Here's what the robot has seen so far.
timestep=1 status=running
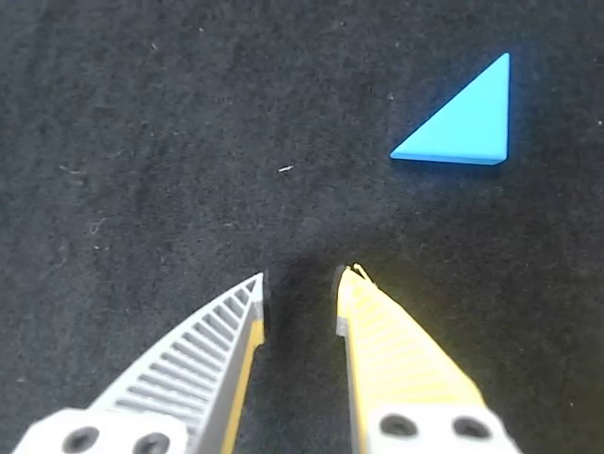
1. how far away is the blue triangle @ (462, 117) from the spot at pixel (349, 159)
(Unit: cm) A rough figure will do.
about 4 cm
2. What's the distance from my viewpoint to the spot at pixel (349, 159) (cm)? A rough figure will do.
about 14 cm
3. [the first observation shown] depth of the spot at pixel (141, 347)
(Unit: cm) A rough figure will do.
about 13 cm
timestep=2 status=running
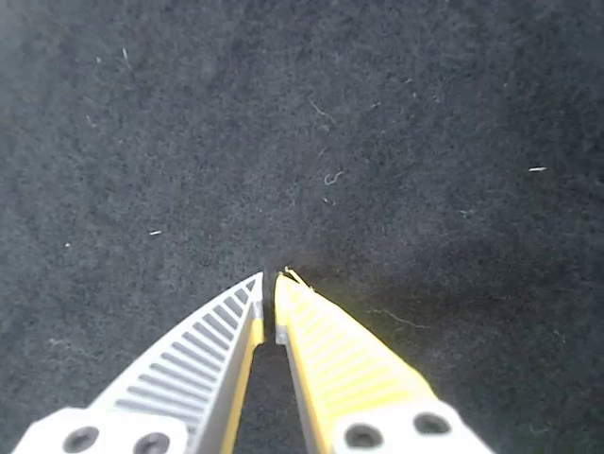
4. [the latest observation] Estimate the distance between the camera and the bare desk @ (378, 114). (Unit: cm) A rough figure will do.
about 12 cm
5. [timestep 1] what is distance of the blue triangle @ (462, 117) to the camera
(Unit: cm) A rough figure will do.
about 13 cm
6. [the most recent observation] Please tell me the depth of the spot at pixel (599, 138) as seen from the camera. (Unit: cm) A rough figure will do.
about 12 cm
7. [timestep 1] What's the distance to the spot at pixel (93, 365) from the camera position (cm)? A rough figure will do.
about 13 cm
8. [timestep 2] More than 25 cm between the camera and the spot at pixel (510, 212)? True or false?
false
